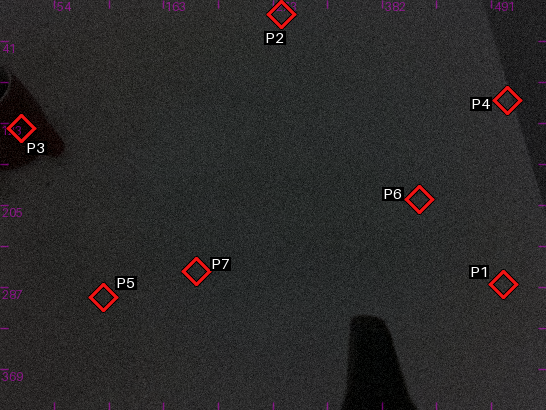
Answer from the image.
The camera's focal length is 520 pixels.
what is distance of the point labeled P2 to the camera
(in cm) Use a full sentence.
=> Along the camera's viewing axis, the point labeled P2 is 68.2 centimeters out.
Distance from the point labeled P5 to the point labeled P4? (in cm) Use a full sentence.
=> The actual distance between the point labeled P4 and the point labeled P5 is close to 49.6 centimeters.
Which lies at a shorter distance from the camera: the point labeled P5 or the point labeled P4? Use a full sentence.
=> In the comparison between the point labeled P5 and the point labeled P4, the closer to the camera is the point labeled P5.
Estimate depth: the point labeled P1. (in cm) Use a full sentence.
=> The point labeled P1 is at a depth of 49.9 centimeters.
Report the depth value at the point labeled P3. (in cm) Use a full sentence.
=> From the look of it, the point labeled P3 is 50.0 centimeters from the camera.
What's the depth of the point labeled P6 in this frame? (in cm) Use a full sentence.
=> The depth of the point labeled P6 is 54.6 centimeters.
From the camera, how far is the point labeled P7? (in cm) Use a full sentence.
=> The depth of the point labeled P7 is 50.6 centimeters.
